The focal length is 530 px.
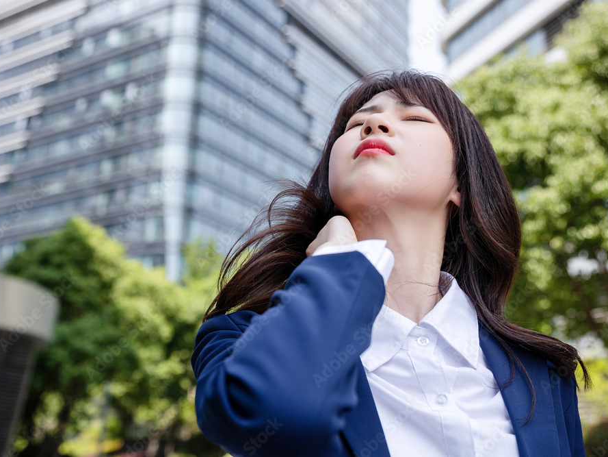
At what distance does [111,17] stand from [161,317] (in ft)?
99.7

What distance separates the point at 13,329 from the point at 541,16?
1845 centimetres

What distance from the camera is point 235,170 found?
3861cm

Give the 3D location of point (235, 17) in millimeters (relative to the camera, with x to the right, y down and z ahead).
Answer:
(-5131, -15786, 39953)

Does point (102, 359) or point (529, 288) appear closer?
point (529, 288)

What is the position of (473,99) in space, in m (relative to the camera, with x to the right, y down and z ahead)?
(3.23, -2.45, 10.21)

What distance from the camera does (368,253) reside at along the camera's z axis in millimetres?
1074

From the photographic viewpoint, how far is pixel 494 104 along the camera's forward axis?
33.3ft

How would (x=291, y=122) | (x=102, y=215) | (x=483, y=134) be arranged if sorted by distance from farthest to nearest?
1. (x=291, y=122)
2. (x=102, y=215)
3. (x=483, y=134)

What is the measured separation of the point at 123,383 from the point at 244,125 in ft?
82.4

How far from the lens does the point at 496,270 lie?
1.64m

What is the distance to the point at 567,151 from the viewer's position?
27.2 ft

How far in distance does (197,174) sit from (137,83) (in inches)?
359

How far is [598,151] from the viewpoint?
317 inches

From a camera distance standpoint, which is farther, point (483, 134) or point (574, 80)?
point (574, 80)

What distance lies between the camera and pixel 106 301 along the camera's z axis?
60.6 feet

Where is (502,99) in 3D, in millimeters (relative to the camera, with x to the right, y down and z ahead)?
(3747, -2442, 10123)

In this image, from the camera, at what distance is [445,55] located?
23735 millimetres

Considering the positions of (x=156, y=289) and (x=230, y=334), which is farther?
(x=156, y=289)

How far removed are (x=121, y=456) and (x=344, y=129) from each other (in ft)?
83.8

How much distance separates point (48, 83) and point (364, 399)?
1932 inches

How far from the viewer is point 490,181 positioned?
1633 mm

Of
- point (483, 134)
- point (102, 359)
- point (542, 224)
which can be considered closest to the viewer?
point (483, 134)
